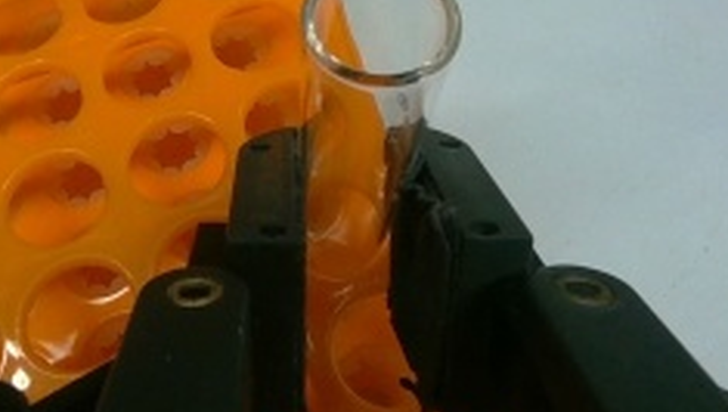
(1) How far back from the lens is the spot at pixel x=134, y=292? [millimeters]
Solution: 108 mm
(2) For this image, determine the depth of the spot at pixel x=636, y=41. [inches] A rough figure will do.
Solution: 8 in
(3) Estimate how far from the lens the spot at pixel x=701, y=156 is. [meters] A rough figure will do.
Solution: 0.18 m
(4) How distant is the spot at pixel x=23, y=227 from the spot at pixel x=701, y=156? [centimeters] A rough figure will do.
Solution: 16 cm
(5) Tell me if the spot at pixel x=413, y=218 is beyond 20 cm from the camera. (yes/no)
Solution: no
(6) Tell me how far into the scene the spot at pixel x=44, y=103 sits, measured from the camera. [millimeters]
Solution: 125 mm
